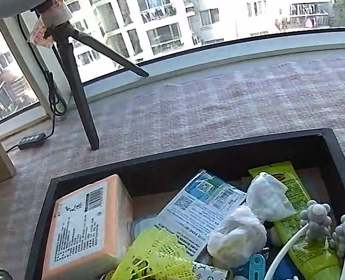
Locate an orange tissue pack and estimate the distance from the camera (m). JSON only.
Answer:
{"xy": [87, 226], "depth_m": 0.262}

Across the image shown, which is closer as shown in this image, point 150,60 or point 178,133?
point 178,133

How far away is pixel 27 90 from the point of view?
0.558 metres

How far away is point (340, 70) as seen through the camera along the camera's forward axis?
0.431 meters

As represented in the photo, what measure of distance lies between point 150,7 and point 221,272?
446 mm

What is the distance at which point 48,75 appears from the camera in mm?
423

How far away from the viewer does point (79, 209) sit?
0.953 ft

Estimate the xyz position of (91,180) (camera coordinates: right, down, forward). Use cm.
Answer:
(-9.2, 4.2, 33.2)

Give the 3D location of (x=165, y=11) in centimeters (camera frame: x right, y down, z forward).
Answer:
(-2.2, -22.7, 49.9)

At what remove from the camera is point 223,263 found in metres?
0.215

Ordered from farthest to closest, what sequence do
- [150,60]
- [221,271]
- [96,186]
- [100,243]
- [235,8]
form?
[150,60]
[235,8]
[96,186]
[100,243]
[221,271]

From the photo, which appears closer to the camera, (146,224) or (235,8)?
(146,224)

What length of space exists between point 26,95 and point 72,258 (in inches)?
17.36

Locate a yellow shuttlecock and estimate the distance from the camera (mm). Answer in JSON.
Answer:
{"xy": [147, 266], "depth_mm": 217}

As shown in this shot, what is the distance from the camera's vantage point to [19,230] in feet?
1.226

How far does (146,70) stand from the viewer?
539mm

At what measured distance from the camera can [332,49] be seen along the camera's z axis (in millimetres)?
486

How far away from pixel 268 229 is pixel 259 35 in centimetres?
39.8

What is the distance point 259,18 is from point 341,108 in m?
0.237
